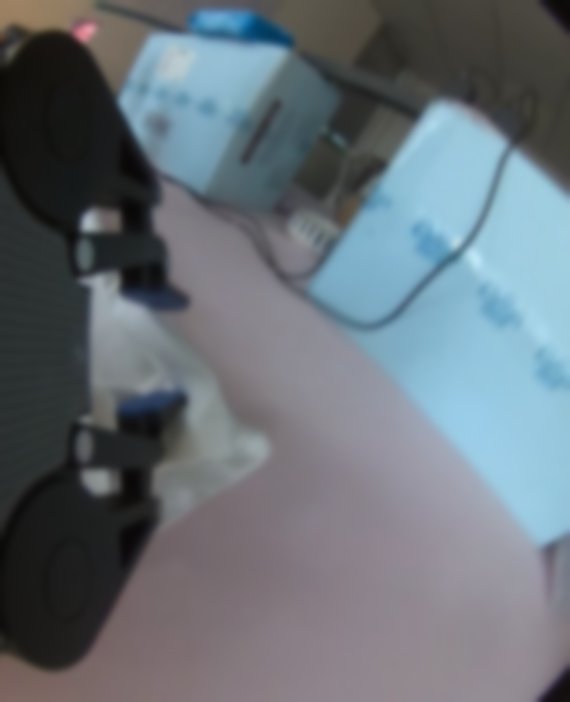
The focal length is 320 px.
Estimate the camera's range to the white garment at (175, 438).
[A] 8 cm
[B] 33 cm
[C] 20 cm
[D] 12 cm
[D]
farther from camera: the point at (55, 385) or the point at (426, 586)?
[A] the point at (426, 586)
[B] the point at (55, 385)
[A]
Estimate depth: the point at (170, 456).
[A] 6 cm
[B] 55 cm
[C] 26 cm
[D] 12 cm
[D]
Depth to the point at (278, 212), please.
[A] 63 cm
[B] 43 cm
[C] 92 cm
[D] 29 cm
[A]
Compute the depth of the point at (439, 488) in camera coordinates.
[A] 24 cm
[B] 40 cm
[A]
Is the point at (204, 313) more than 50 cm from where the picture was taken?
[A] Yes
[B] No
[B]
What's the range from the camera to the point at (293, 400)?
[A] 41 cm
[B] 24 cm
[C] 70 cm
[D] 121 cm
[B]
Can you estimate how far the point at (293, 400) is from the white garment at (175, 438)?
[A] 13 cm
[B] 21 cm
[A]
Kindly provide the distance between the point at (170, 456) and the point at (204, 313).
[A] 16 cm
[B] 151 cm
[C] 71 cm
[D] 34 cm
[A]
